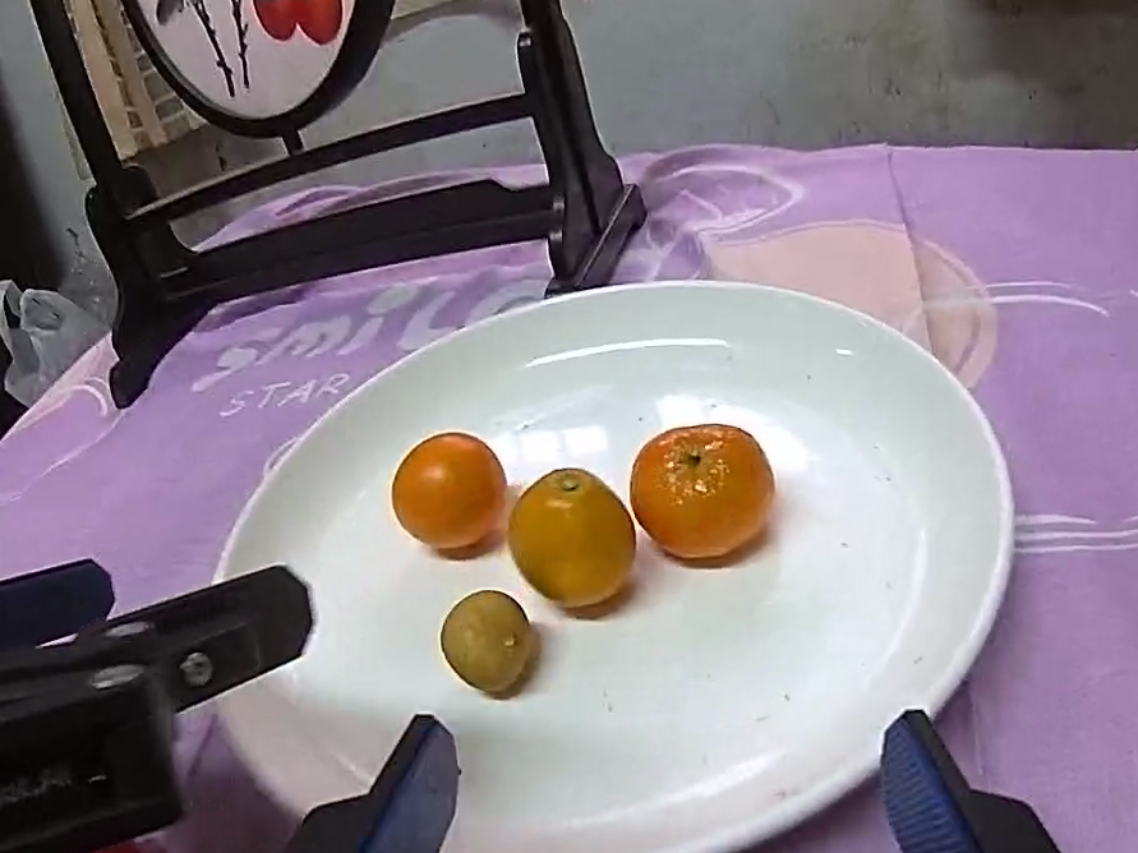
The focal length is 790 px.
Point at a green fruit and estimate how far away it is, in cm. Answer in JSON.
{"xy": [489, 640], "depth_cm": 20.6}
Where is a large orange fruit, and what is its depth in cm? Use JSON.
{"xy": [701, 484], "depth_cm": 22.5}
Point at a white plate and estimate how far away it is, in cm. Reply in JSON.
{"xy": [695, 720], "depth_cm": 20.0}
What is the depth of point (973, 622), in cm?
17.3
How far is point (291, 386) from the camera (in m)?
0.365
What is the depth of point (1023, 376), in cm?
26.8
